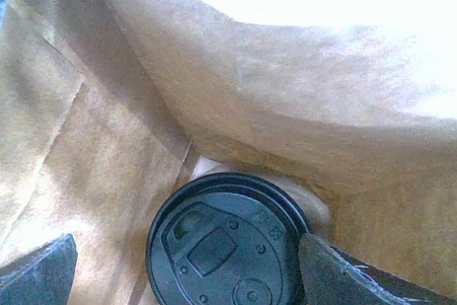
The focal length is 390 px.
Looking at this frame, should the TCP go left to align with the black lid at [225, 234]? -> no
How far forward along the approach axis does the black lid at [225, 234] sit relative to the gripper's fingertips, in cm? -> 2.4 cm
